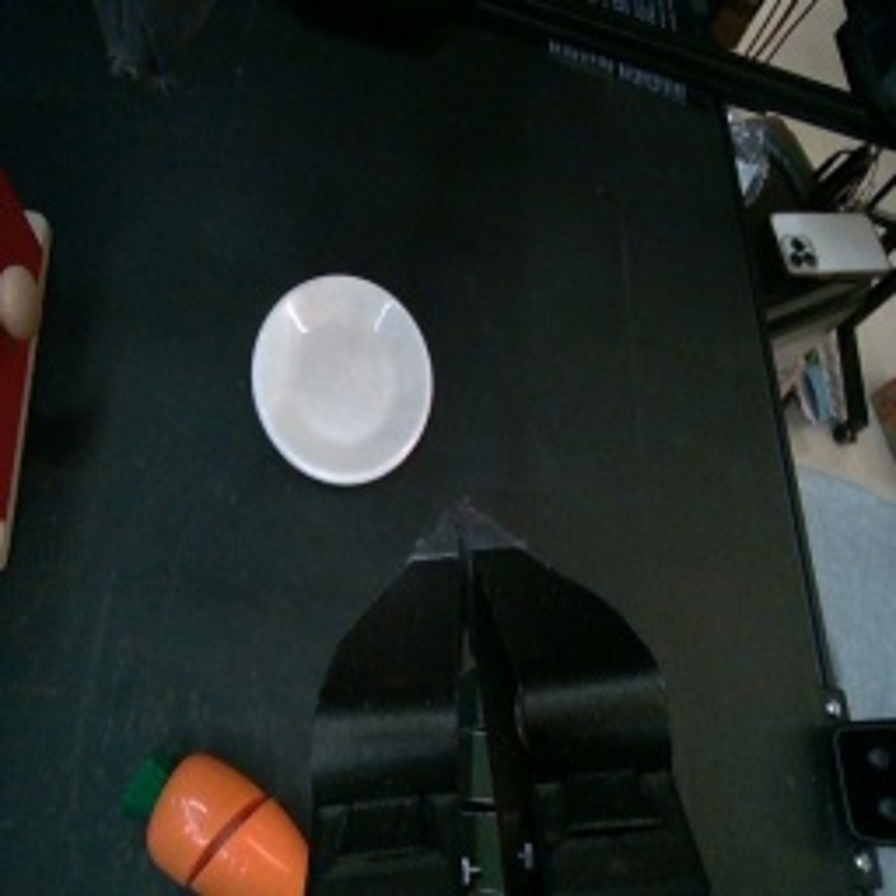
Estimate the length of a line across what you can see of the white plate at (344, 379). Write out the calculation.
Actual size ≈ 10.6 cm
Opposite edges: (253, 379), (432, 379)
Apparent size = 432 − 253 = 179 px
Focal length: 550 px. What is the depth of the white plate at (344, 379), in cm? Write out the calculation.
Depth = focal length × actual size / apparent size = 550 × 10.6 / 179 = 32.6 cm
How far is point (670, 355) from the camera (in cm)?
40.4
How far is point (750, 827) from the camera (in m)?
0.320
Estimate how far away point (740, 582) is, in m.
0.362
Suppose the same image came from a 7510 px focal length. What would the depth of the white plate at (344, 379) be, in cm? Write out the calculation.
Depth = focal length × actual size / apparent size = 7510 × 10.6 / 179 = 444.7 cm
